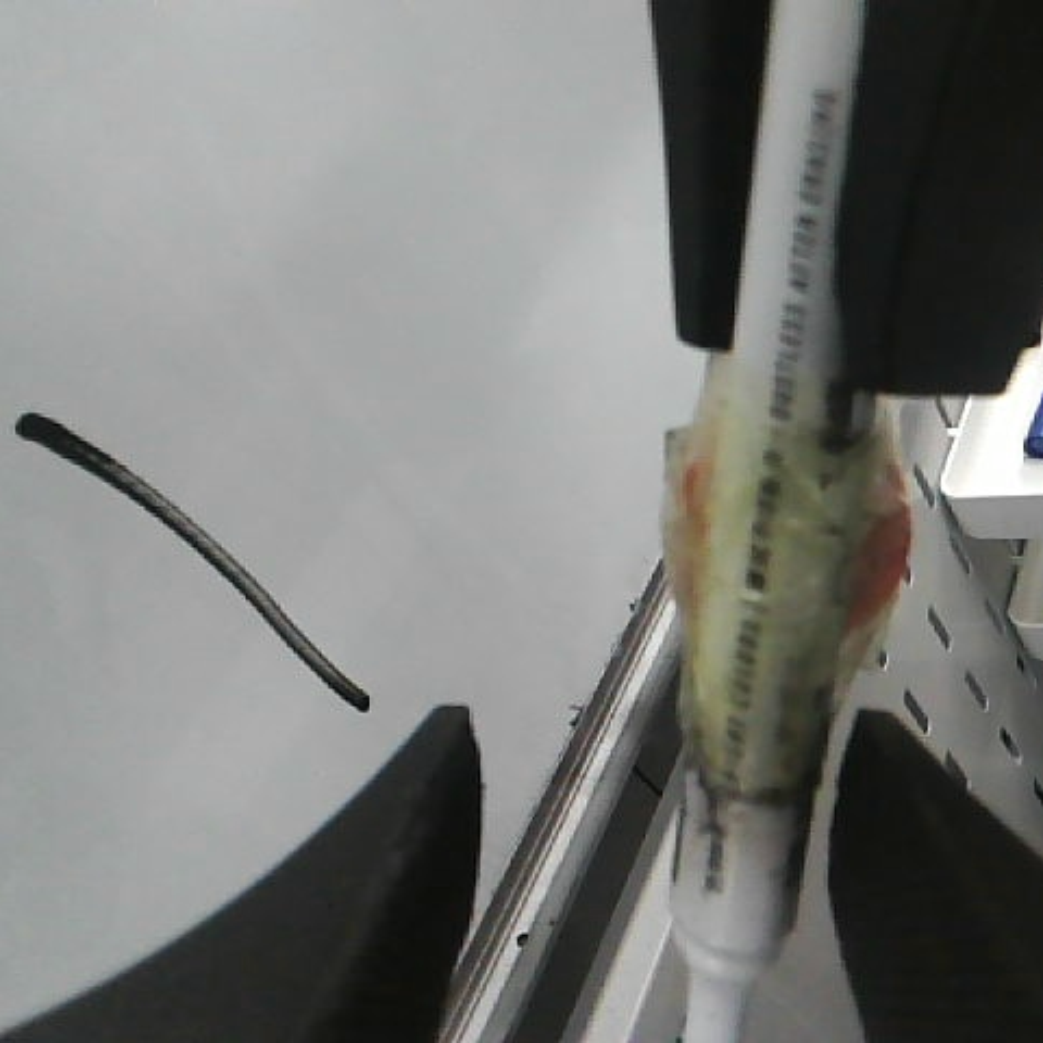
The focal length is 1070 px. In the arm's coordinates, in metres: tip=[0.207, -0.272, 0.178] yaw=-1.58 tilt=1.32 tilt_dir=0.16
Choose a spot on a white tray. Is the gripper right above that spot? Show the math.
White tray: at (1002, 494)
Where the gripper would land: (668, 795)
Gap right in the picture ≈ 0.031 m
Gap up in the picture ≈ 0.270 m
Picture right, in the arm's axes = (cos(yaw), sin(yaw)) = (cos(-1.58), sin(-1.58)) = (-0.009, -1.000)
Picture up, in the arm's axes = (-sin(yaw), cos(yaw)) = (1.000, -0.009)
Move = gap right × picture right + gap up × picture up = 0.031 × (-0.009, -1.000) + 0.270 × (1.000, -0.009) = (0.270, -0.033) m
Target = tip + move = (0.207, -0.272) + (0.270, -0.033) = (0.477, -0.305) m
Length of the move = √(0.270² + (-0.033)²) = 0.272 m
Lined up (within 0.02 m)? 0.272 ≥ 0.02, so no
